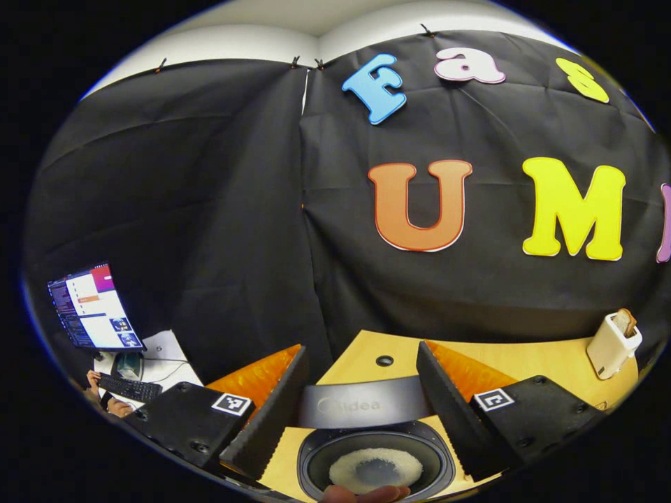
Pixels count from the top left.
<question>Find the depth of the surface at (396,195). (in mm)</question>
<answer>620 mm.</answer>
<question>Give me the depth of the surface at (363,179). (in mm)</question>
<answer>684 mm.</answer>
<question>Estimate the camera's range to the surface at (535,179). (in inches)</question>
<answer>13.3 in.</answer>
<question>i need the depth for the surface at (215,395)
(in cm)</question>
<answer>6.5 cm.</answer>
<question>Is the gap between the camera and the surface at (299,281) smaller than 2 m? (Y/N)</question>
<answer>Y.</answer>
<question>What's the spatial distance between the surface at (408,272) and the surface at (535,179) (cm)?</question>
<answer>47.2 cm.</answer>
